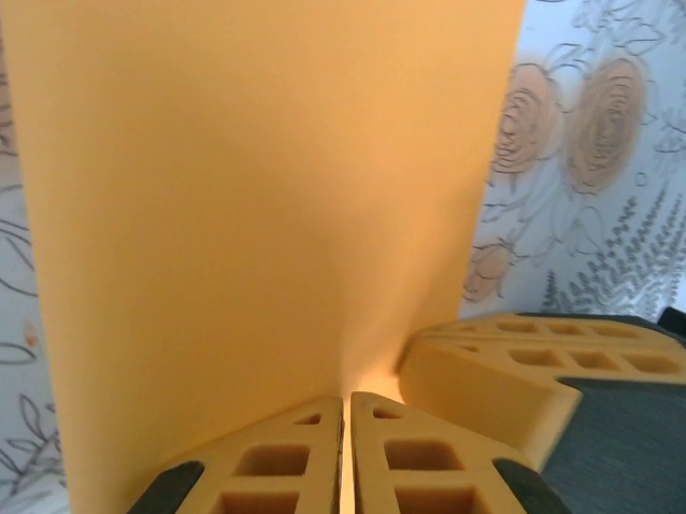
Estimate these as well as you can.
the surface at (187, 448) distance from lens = 3 in
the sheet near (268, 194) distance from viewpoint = 3 in
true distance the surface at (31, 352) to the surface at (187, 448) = 1 in
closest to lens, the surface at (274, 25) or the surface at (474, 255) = the surface at (274, 25)
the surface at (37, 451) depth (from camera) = 3 in
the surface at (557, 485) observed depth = 3 in
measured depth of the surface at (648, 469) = 3 in
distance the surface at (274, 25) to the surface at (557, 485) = 4 in
